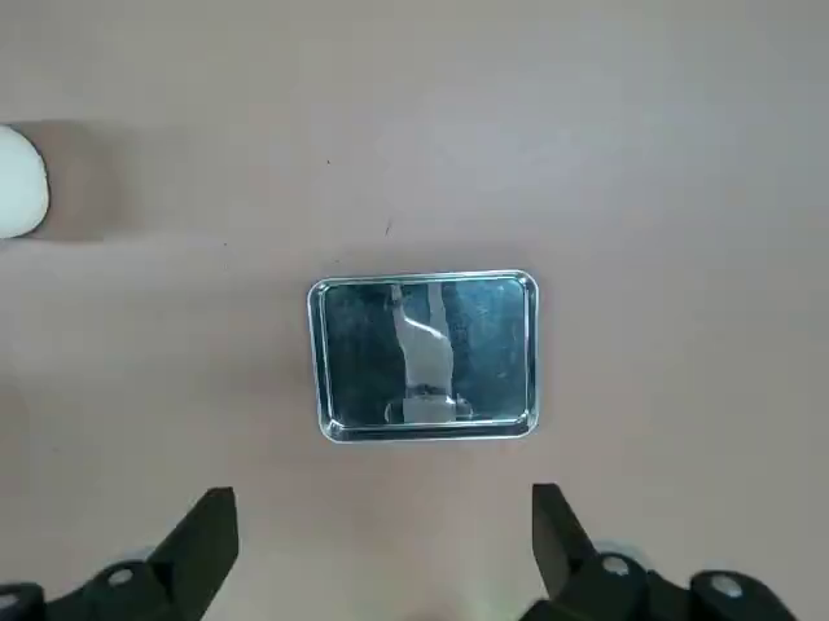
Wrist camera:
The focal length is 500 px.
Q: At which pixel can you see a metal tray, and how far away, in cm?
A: (425, 356), 60.3 cm
